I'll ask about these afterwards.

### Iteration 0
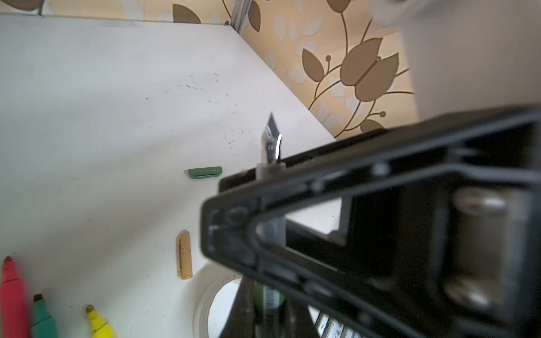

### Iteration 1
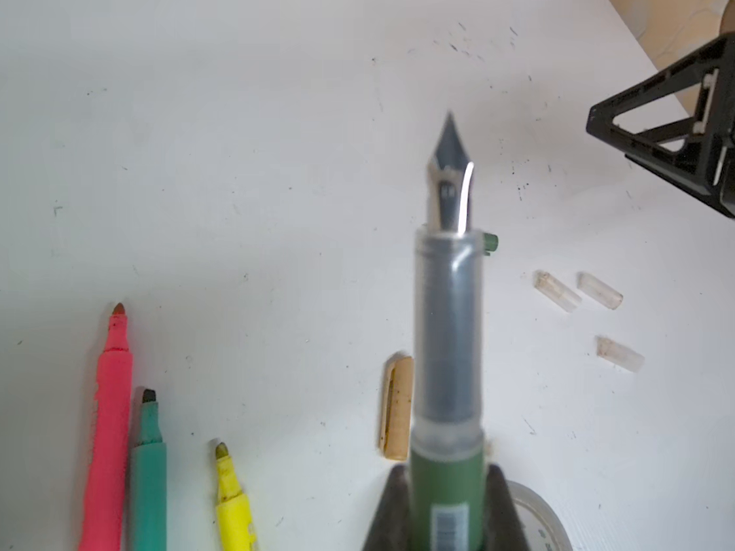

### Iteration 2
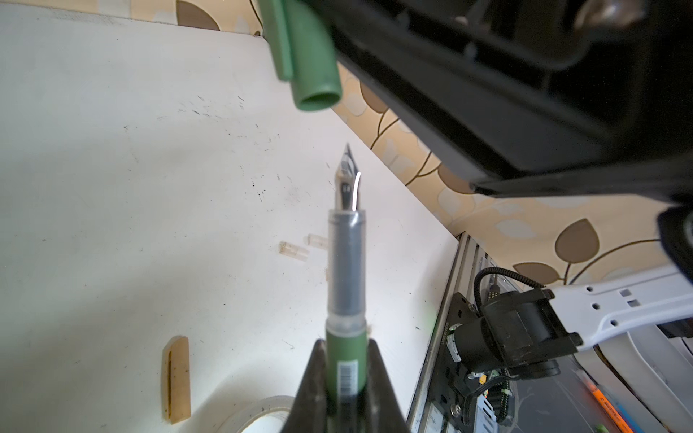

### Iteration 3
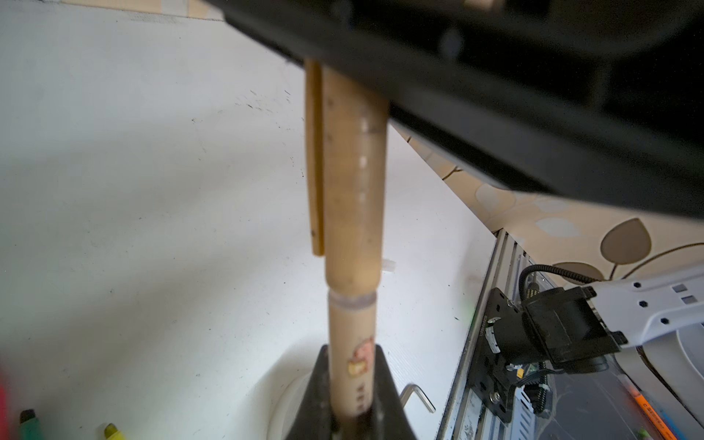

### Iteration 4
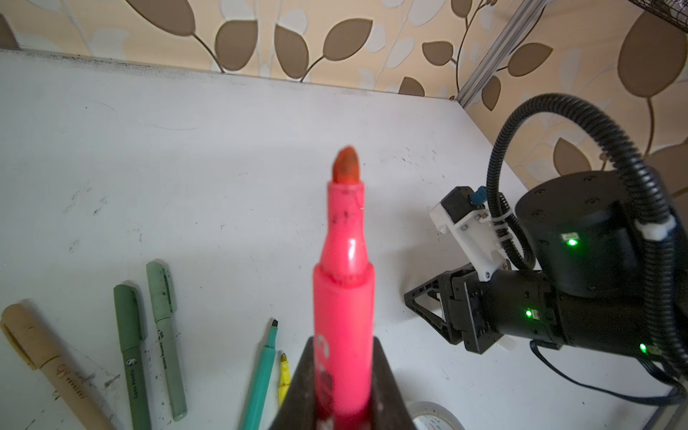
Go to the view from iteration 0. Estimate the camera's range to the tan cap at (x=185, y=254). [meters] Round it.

Approx. 0.26 m.

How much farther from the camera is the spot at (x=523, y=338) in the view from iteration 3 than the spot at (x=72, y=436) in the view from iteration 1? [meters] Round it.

0.09 m.

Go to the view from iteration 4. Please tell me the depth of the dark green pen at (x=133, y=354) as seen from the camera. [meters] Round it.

Approx. 0.21 m.

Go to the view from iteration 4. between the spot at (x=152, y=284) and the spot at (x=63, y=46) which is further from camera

The spot at (x=63, y=46).

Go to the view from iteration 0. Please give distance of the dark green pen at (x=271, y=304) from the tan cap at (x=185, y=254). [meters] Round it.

Approx. 0.23 m.

